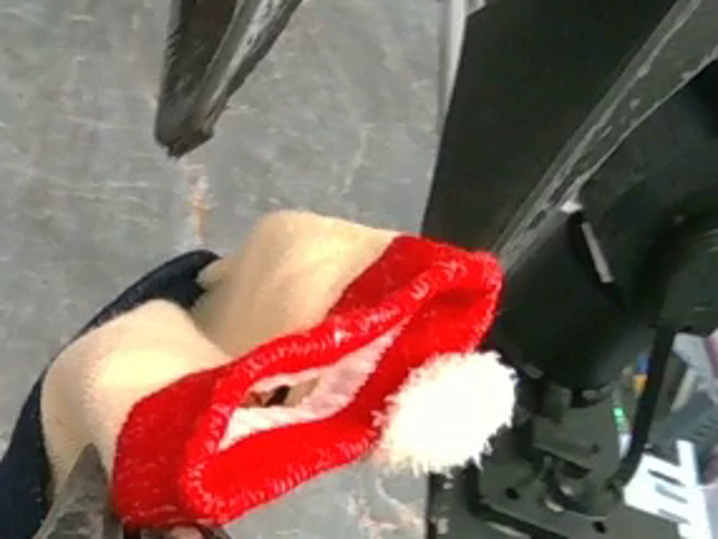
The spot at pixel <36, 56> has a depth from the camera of 49.1 cm.
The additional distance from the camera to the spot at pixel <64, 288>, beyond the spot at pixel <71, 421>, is 27.8 cm.
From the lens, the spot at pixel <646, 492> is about 49.4 cm away.
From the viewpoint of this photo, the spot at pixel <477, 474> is 44.3 cm away.
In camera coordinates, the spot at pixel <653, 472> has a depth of 50.6 cm.
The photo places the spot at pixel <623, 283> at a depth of 43.2 cm.
